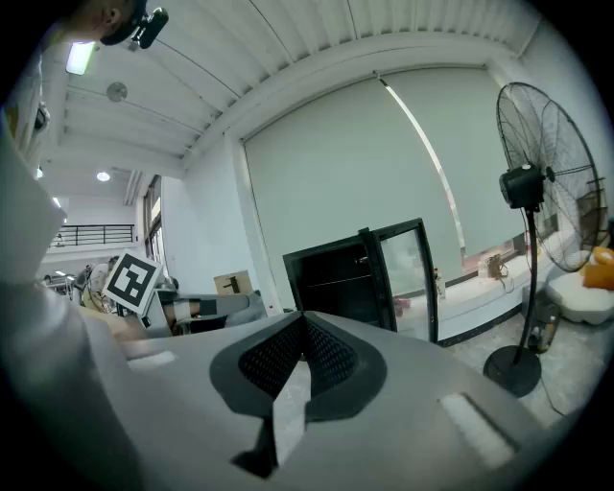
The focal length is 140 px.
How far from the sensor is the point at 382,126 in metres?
0.934

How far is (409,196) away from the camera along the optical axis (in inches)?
36.47

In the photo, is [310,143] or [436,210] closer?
[436,210]

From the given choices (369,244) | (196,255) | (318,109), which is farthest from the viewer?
(196,255)

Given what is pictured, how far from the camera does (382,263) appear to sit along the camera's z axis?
44.0 centimetres

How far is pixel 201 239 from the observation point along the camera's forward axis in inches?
61.94

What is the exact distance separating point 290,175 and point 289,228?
0.509m

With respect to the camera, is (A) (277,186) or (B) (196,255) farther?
(B) (196,255)

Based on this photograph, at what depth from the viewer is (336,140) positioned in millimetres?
1093

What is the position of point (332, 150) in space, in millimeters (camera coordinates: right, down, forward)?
(221, -806, 1115)

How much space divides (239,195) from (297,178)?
1.954 feet

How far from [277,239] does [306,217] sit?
0.351 metres

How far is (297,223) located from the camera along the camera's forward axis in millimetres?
1273

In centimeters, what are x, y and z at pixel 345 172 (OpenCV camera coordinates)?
(31.8, -58.1, 109.0)

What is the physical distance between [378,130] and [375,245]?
1.133 metres

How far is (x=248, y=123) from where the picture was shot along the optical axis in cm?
132.5

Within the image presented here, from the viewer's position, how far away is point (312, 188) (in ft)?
3.958
